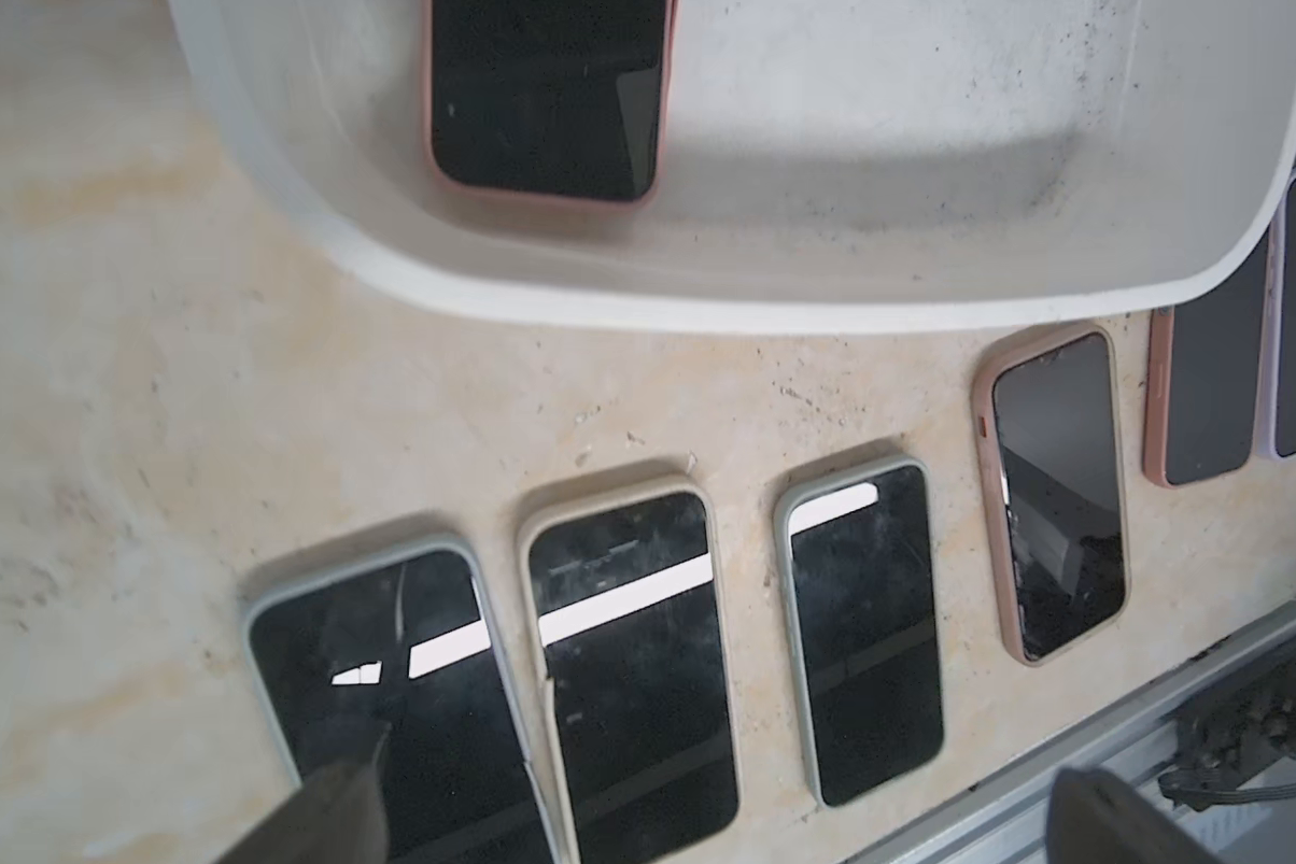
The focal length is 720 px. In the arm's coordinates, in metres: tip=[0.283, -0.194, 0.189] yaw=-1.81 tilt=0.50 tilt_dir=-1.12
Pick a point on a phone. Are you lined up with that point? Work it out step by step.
Phone: pixel (850, 523)
Going straight down, the gripper lands at: (496, 450)
Gap right in the image ≈ 0.142 m
Gap up in the image ≈ -0.042 m
Image right, in the arm's axes = (cos(yaw), sin(yaw)) = (cos(-1.81), sin(-1.81)) = (-0.237, -0.972)
Image up, in the arm's axes = (-sin(yaw), cos(yaw)) = (0.972, -0.237)
Move = gap right * image right + gap up * image up = 0.142 * (-0.237, -0.972) + (-0.042) * (0.972, -0.237) = (-0.074, -0.128) m
Target = tip + move = (0.283, -0.194) + (-0.074, -0.128) = (0.209, -0.322) m
Length of the move = sqrt((-0.074)^2 + (-0.128)^2) = 0.148 m
Lined up (within 0.02 m)? 0.148 >= 0.02, so no
